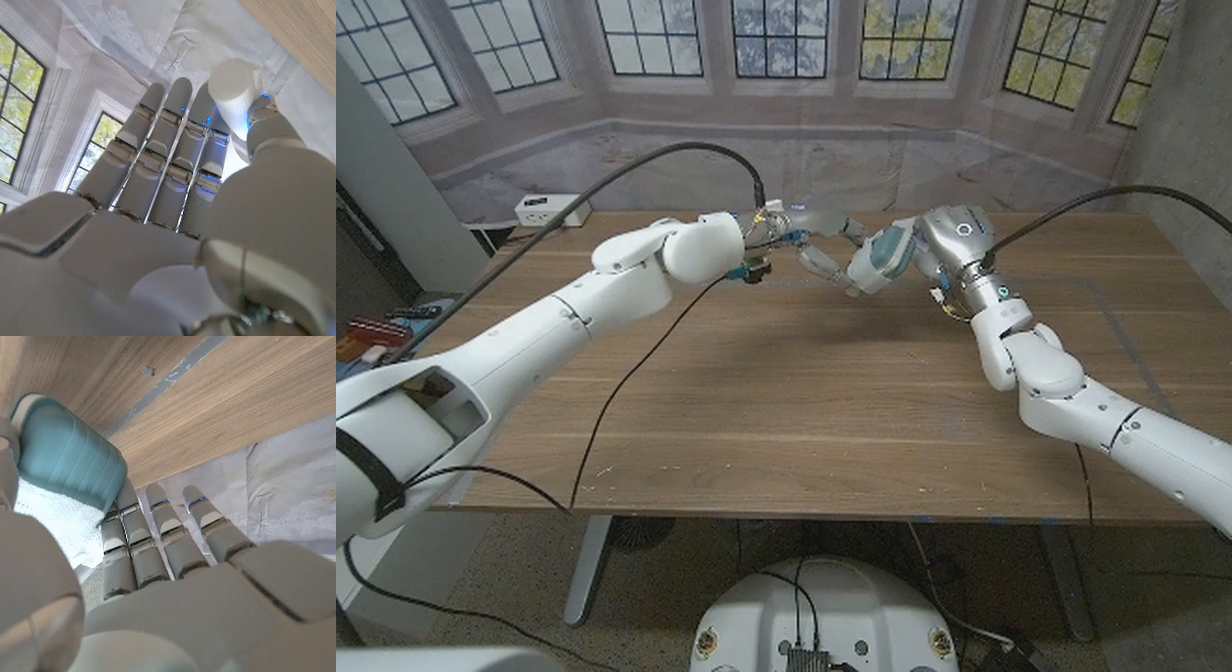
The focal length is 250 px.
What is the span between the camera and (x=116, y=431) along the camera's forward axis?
0.416 m

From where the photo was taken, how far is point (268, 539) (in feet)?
1.550

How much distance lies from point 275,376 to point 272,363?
2.7cm

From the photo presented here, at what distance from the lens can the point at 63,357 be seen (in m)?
0.255

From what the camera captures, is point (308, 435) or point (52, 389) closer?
point (52, 389)

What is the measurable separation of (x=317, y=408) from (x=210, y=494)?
22.7 centimetres

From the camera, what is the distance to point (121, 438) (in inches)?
17.34

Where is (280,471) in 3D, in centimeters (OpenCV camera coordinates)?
(18.8, -5.0, 48.0)

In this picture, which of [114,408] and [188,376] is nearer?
[188,376]

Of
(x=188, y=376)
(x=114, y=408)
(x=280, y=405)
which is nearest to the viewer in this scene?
(x=188, y=376)

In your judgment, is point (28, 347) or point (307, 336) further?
point (307, 336)

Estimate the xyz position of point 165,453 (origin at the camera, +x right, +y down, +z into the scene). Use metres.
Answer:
(-0.011, -0.095, 0.528)

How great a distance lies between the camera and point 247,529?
50.2 centimetres

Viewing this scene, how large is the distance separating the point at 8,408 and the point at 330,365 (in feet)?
1.323

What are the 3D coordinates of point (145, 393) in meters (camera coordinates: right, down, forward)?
(-0.033, -0.133, 0.334)

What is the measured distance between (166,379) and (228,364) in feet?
0.226

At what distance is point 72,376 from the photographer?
0.283m

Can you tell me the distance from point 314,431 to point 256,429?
0.083 m

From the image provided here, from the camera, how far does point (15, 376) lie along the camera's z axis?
26.9 centimetres

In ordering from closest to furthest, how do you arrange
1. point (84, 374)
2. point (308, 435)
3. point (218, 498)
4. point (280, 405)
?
point (84, 374) → point (280, 405) → point (308, 435) → point (218, 498)

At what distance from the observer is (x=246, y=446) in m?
0.532

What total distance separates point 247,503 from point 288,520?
77 mm

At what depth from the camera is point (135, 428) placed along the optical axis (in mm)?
416
